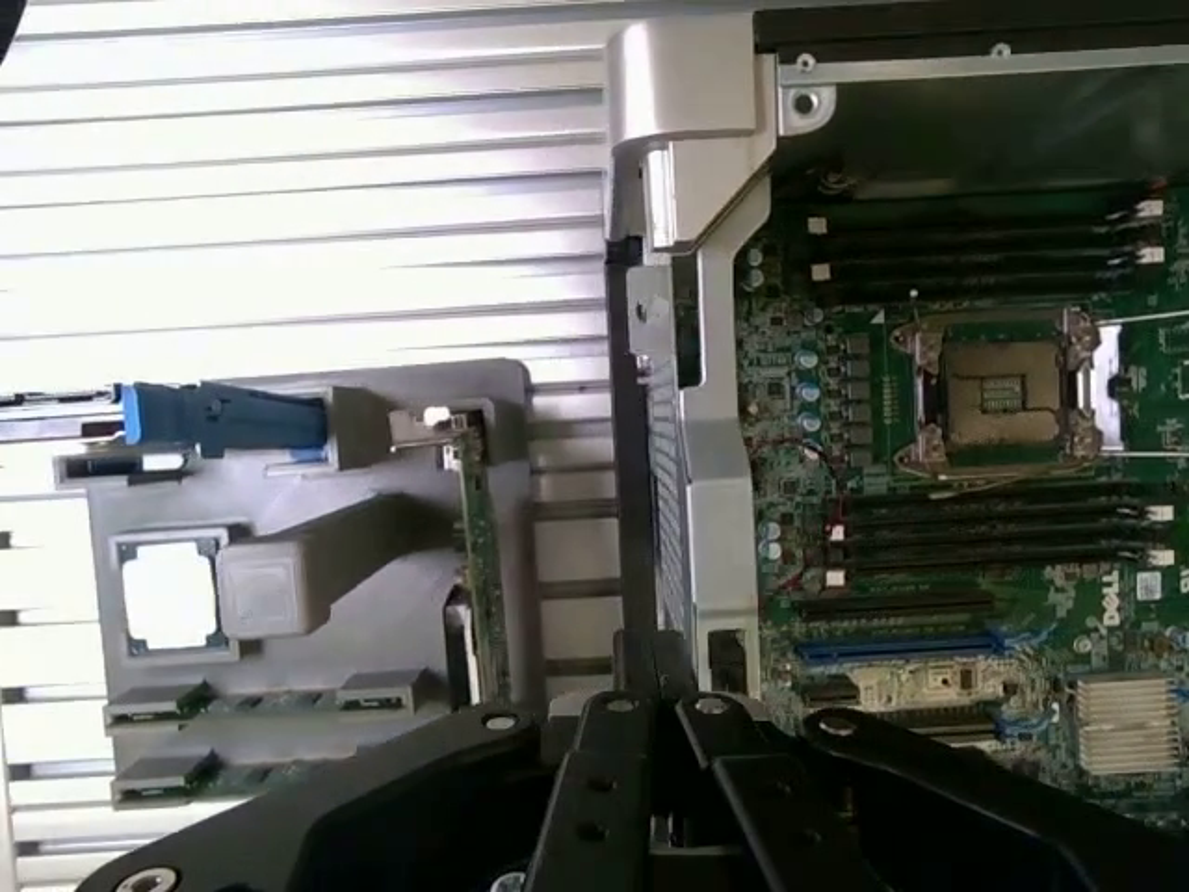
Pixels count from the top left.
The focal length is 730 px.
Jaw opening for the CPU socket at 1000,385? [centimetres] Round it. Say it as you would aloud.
eight centimetres
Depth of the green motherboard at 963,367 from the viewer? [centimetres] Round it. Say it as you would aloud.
thirty-three centimetres
